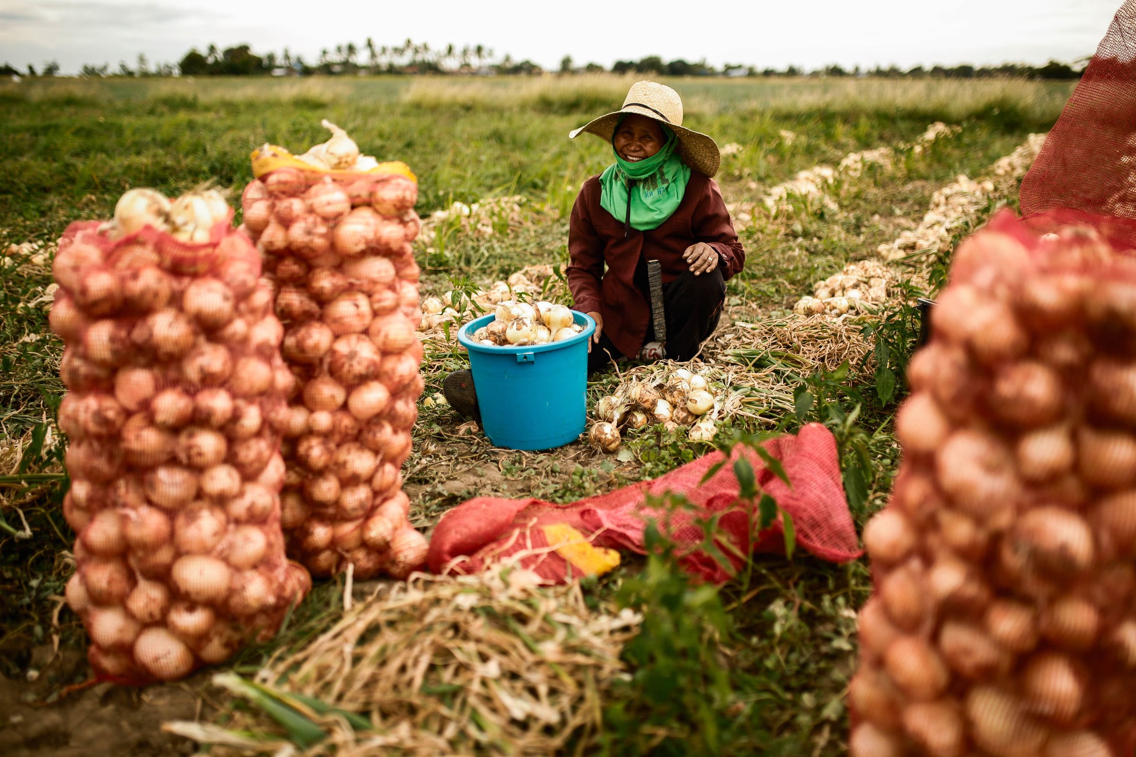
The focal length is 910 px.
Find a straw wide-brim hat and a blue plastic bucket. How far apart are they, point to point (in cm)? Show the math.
Straw wide-brim hat: pixel (662, 114), depth ≈ 239.8 cm
Blue plastic bucket: pixel (531, 388), depth ≈ 211.9 cm
Gap across the image ≈ 79.8 cm
Depth gap = 239.8 - 211.9 = 27.9 cm
Distance = √(gap across the image² + depth gap²) = √(79.8² + 27.9²) = 84.5 cm
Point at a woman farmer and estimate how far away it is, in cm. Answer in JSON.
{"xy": [644, 234], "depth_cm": 256.5}
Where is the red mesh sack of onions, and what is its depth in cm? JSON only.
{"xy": [173, 438], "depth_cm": 137.9}
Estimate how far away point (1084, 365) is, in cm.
111.2
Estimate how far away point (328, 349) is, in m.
1.553
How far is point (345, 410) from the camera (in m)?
1.585
